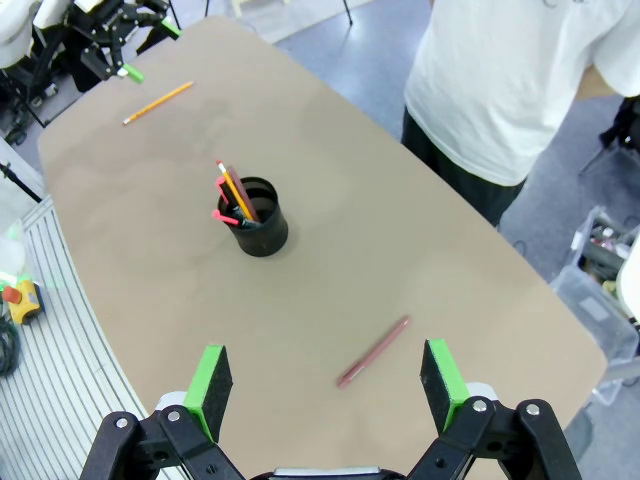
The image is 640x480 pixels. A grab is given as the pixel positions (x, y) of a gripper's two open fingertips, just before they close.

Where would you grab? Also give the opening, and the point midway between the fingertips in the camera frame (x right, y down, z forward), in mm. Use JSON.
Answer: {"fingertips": [[230, 213], [232, 240]], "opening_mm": 41, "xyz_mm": [-118, -31, 477]}

